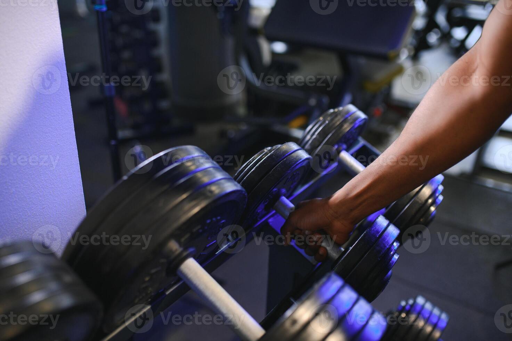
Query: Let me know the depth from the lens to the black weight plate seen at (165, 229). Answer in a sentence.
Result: It's roughly 61.3 cm from the lens.
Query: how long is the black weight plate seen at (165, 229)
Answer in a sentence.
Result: It's about 22.0 cm long.
